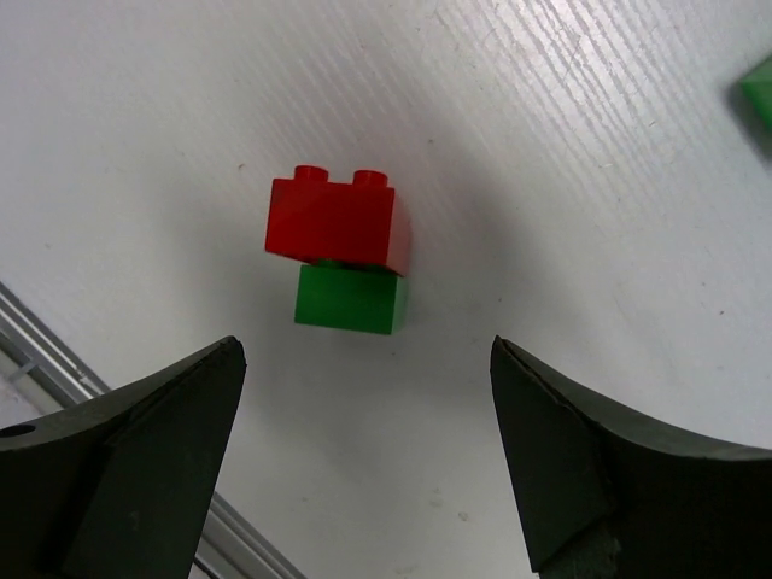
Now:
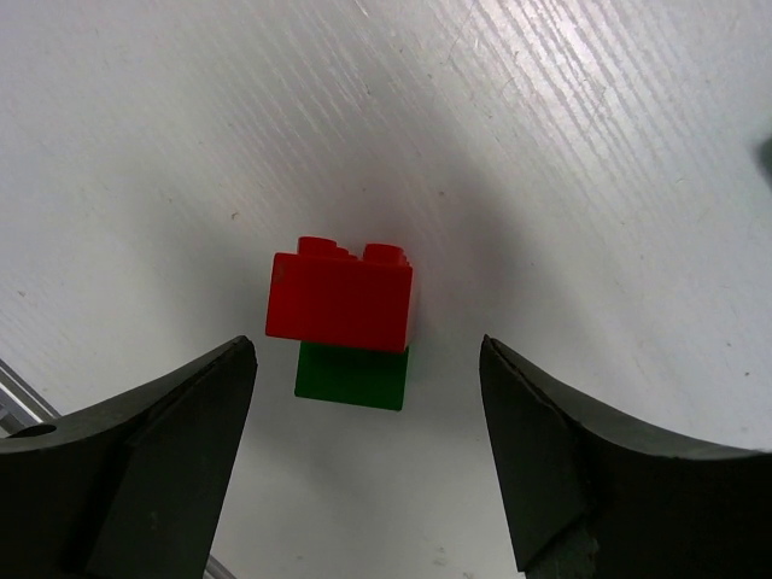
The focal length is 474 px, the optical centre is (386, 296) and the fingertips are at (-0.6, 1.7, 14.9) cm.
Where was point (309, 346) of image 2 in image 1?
[307, 270]
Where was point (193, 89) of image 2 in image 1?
[203, 48]
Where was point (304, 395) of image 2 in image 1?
[304, 321]
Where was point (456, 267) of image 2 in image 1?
[445, 211]
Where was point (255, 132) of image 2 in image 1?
[259, 87]
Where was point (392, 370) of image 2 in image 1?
[383, 292]
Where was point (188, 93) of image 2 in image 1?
[198, 52]
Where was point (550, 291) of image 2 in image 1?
[534, 235]
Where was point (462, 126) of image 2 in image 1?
[448, 76]
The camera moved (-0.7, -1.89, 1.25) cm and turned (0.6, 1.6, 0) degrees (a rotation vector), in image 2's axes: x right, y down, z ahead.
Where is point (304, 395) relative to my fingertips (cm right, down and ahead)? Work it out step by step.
Match in image 1: (304, 321)
Lens distortion: small
Corrected for the turn = (304, 321) rotated by (-0.6, -1.6, 0) degrees = (290, 326)
Parallax in y = 326 − 395 = -69 px
Pixels from centre = 326 − 296 = 30 px
Depth = (focal length × move down − pixels from centre × move ahead) / parallax = (474 × (-1.89) − 30 × 1.25) / (-69) = (-895.86 − 37.5) / (-69) = -933.36 / (-69) = 13.5 cm
Right of the camera = (x − centre x) × depth / focal length = (304 − 386) × 13.5 / 474 = -2.3 cm
Down from the camera = (y − centre y) × depth / focal length = (395 − 296) × 13.5 / 474 = 2.8 cm
From the fingertips = (right, down, depth) − fingertips = (-2.3, 2.8, 13.5) − (-0.6, 1.7, 14.9) = (-1.7, 1.1, -1.4) cm
Between the fingers? yes
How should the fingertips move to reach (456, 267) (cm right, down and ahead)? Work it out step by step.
Match in image 1: (445, 211)
Lens distortion: small
Corrected for the turn = (445, 211) rotated by (-0.6, -1.6, 0) degrees = (432, 216)
Parallax in y = 216 − 267 = -51 px
Pixels from centre = 216 − 296 = -80 px
Depth = (focal length × move down − pixels from centre × move ahead) / parallax = (474 × (-1.89) − (-80) × 1.25) / (-51) = (-895.86 − (-100)) / (-51) = -795.86 / (-51) = 15.6 cm
Right of the camera = (x − centre x) × depth / focal length = (456 − 386) × 15.6 / 474 = 2.3 cm
Down from the camera = (y − centre y) × depth / focal length = (267 − 296) × 15.6 / 474 = -1.0 cm
From the fingertips = (right, down, depth) − fingertips = (2.3, -1.0, 15.6) − (-0.6, 1.7, 14.9) = (2.9, -2.7, 0.7) cm
Between the fingers? no
